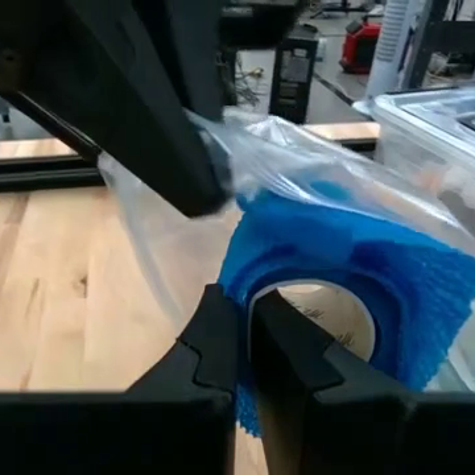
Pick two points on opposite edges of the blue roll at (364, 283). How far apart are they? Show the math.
Real size ≈ 5.7 cm
Endpoints: (238, 228), (461, 325)
Apparent size = √((461 - 238)² + (325 - 228)²) = 243 px
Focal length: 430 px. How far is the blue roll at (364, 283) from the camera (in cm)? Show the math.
Distance from the camera = focal length · real size / apparent size = 430 · 5.7 / 243 = 10.1 cm
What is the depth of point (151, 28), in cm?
11.3
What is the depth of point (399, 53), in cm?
263.3
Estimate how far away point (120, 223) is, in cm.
56.6
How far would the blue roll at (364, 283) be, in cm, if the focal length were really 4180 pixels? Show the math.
Distance from the camera = focal length · real size / apparent size = 4180 · 5.7 / 243 = 98.0 cm
